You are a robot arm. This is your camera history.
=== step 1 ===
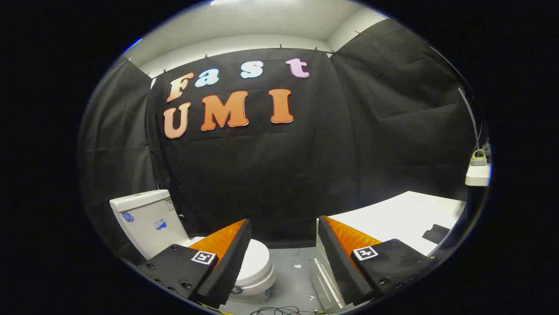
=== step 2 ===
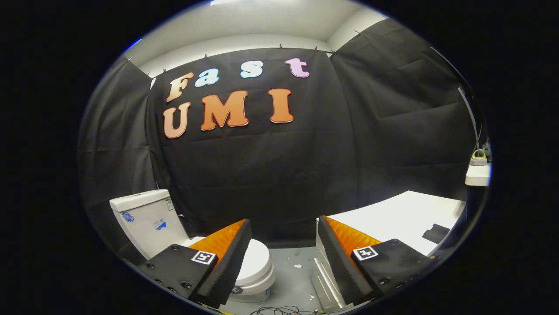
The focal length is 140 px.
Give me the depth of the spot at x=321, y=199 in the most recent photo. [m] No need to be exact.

approx. 1.10 meters

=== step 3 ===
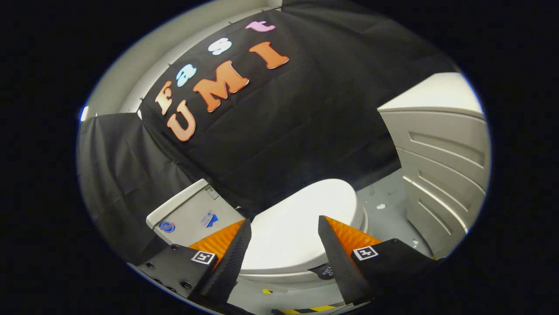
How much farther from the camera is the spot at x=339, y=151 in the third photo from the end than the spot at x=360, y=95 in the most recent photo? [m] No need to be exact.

0.28 meters

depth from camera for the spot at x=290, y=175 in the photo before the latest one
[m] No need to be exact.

approx. 1.08 meters

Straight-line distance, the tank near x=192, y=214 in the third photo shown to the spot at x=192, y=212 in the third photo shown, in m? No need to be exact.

approx. 0.01 meters

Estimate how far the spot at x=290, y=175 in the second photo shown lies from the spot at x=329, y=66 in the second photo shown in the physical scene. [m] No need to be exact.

approx. 1.29 meters

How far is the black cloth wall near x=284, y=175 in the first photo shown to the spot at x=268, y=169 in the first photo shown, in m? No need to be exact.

approx. 0.13 meters

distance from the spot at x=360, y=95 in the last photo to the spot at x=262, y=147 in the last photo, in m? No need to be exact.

approx. 0.86 meters

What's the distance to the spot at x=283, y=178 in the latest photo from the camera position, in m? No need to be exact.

approx. 1.15 meters

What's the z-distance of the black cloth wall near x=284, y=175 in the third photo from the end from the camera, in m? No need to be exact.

approx. 1.08 meters

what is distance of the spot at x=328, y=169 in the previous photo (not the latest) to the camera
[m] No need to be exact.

approx. 1.09 meters

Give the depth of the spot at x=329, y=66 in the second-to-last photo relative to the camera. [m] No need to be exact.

approx. 1.06 meters

